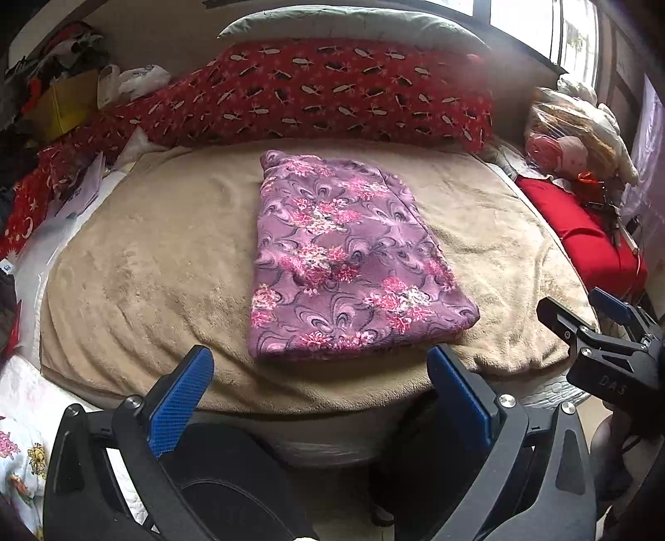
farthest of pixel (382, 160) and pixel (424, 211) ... Pixel (382, 160)
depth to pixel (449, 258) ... 0.33 m
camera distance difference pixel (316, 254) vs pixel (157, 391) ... 0.20 m
